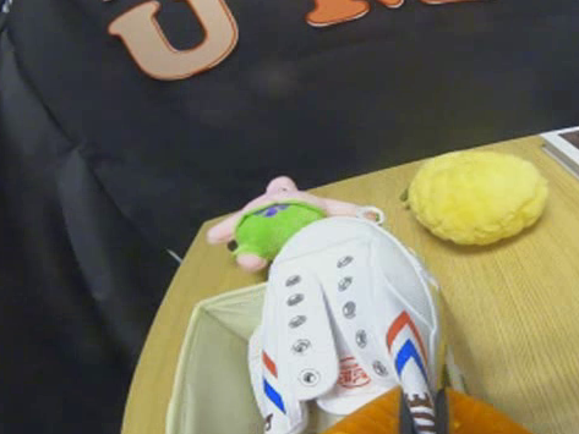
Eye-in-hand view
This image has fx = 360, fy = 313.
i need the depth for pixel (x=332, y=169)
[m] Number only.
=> 0.750
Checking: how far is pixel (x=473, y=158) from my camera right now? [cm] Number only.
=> 38.0
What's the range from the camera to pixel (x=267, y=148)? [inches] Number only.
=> 29.8
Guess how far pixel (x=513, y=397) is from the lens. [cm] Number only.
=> 22.1
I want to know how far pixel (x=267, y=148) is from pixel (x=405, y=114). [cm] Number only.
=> 29.0
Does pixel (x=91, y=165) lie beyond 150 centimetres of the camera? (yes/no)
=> No
